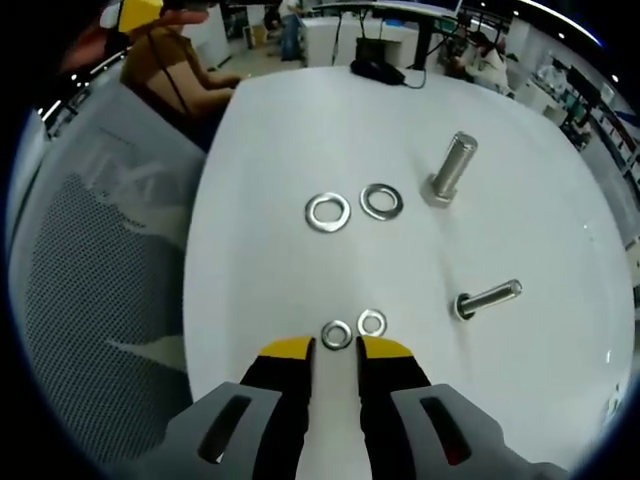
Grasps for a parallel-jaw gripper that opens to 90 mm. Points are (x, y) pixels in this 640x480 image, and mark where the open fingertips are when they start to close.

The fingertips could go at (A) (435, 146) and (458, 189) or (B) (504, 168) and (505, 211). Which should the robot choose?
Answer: A

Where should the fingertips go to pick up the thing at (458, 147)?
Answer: [[434, 154], [470, 182]]

